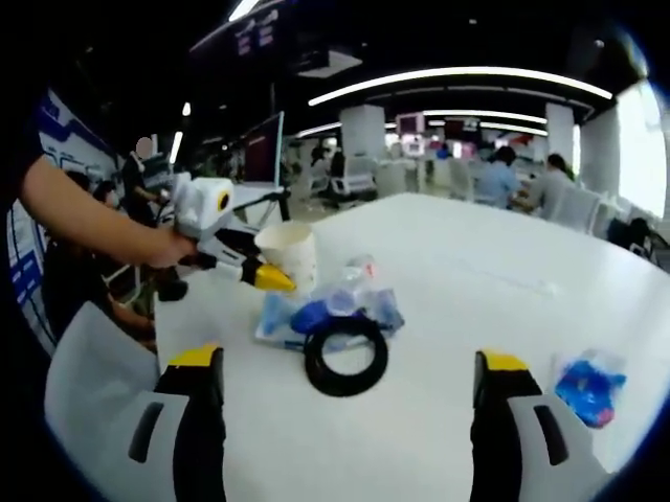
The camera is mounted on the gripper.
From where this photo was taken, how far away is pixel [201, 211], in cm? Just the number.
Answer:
21.4
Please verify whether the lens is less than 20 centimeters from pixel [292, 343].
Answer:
no
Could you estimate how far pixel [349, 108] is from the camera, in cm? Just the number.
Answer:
479.4
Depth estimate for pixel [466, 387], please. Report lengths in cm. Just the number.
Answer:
19.4
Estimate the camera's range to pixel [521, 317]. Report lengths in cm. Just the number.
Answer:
26.5
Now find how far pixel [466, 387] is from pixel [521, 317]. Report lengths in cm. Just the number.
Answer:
17.2
